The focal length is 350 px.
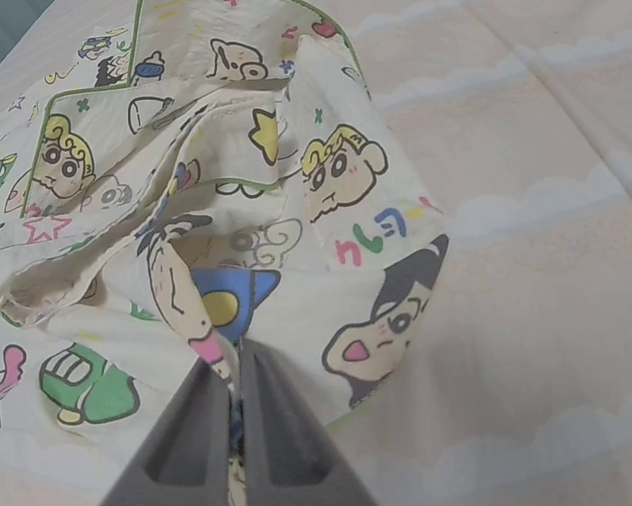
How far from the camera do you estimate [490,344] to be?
4.34 inches

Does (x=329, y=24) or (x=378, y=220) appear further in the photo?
(x=329, y=24)

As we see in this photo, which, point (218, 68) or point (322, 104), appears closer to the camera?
point (322, 104)

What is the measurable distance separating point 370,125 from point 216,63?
0.394 ft

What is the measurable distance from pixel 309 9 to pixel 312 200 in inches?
4.35

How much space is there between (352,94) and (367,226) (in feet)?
0.18

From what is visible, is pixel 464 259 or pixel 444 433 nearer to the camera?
pixel 444 433

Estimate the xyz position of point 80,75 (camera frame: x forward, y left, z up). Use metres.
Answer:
(0.248, 0.214, 0.157)

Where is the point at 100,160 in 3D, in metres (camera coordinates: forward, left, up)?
(0.172, 0.122, 0.049)

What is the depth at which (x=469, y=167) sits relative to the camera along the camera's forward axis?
0.14 metres

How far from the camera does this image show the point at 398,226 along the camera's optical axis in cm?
10.7

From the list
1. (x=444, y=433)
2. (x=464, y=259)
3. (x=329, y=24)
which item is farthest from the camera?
(x=329, y=24)

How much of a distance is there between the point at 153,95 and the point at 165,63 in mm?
21

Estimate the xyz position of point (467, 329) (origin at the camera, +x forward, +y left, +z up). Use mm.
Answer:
(114, -48, -25)

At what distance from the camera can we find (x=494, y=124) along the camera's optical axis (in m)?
0.14

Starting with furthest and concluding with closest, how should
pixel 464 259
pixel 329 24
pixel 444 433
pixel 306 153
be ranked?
pixel 329 24, pixel 306 153, pixel 464 259, pixel 444 433

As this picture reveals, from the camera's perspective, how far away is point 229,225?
0.458 ft

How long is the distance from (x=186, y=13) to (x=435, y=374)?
0.20 meters

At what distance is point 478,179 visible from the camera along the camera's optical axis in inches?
5.36

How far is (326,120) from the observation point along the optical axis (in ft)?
0.44

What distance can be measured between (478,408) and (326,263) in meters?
0.06

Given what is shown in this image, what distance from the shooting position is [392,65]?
0.585 feet

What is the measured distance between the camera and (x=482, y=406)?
10.3cm
